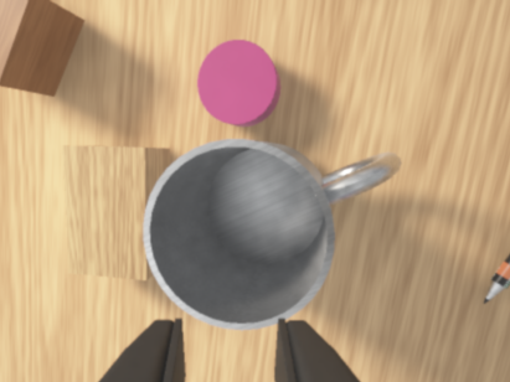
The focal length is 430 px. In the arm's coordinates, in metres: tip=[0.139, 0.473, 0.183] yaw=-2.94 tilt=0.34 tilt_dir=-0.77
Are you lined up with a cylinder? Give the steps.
Cylinder: pixel (238, 83)
Spot straight below the gripper: (291, 212)
Gap right in the picture: about -0.029 m
Gap up in the picture: about 0.075 m
Picture right, in the arm's axes = (cos(yaw), sin(yaw)) = (cos(-2.94), sin(-2.94)) = (-0.980, -0.200)
Picture up, in the arm's axes = (-sin(yaw), cos(yaw)) = (0.200, -0.980)
Move = gap right * picture right + gap up * picture up = -0.029 * (-0.980, -0.200) + 0.075 * (0.200, -0.980) = (0.043, -0.068) m
New position = tip + move = (0.139, 0.473) + (0.043, -0.068) = (0.182, 0.405) m
Length of the move = sqrt(0.043^2 + (-0.068)^2) = 0.080 m
Lined up (within 0.02 m)? 0.080 >= 0.02, so no
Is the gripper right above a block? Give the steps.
Block: pixel (109, 207)
Spot straight below the gripper: (291, 212)
Gap right in the picture: about -0.104 m
Gap up in the picture: about 0.005 m
Picture right, in the arm's axes = (cos(yaw), sin(yaw)) = (cos(-2.94), sin(-2.94)) = (-0.980, -0.200)
Picture up, in the arm's axes = (-sin(yaw), cos(yaw)) = (0.200, -0.980)
Move = gap right * picture right + gap up * picture up = -0.104 * (-0.980, -0.200) + 0.005 * (0.200, -0.980) = (0.103, 0.016) m
New position = tip + move = (0.139, 0.473) + (0.103, 0.016) = (0.242, 0.489) m
Length of the move = sqrt(0.103^2 + 0.016^2) = 0.104 m
Lined up (within 0.02 m)? 0.104 >= 0.02, so no
